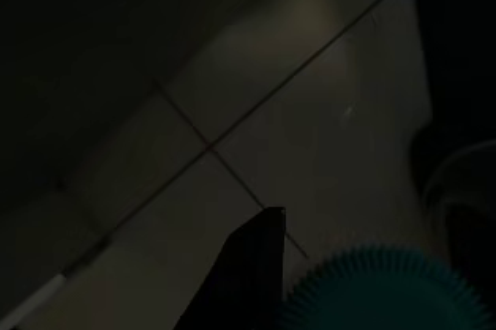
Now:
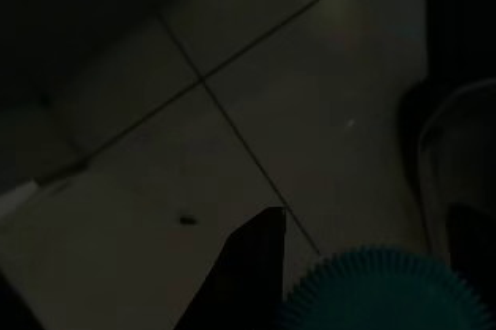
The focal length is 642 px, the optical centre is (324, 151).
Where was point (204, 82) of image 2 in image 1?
[213, 149]
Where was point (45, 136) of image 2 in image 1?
[65, 221]
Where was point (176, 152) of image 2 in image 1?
[194, 219]
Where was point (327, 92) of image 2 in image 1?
[336, 144]
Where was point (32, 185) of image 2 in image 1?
[58, 278]
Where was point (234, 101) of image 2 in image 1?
[246, 163]
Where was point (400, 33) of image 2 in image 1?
[401, 79]
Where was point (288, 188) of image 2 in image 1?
[309, 241]
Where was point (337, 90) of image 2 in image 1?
[345, 141]
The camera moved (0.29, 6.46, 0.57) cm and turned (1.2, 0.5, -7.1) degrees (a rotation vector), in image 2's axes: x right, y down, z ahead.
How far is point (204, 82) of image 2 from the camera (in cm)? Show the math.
Match in image 1: (213, 149)
Lens distortion: small
Without the rotation = (213, 149) rotated by (-1.2, -0.5, 7.1) degrees = (208, 148)
Shift in y = 148 − 82 = 66 px
Pixels from centre = 148 − 151 = -3 px
Depth = (focal length × move down − pixels from centre × move ahead) ÷ shift = (642 × 6.46 − (-3) × 0.57) ÷ 66 = (4147.32 − (-1.71)) ÷ 66 = 4149.03 ÷ 66 = 62.9 cm
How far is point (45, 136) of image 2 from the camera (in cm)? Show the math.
Match in image 1: (65, 221)
Lens distortion: small
Without the rotation = (65, 221) rotated by (-1.2, -0.5, 7.1) degrees = (50, 202)
Shift in y = 202 − 136 = 66 px
Pixels from centre = 202 − 151 = 51 px
Depth = (focal length × move down − pixels from centre × move ahead) ÷ shift = (642 × 6.46 − 51 × 0.57) ÷ 66 = (4147.32 − 29.07) ÷ 66 = 4118.25 ÷ 66 = 62.4 cm
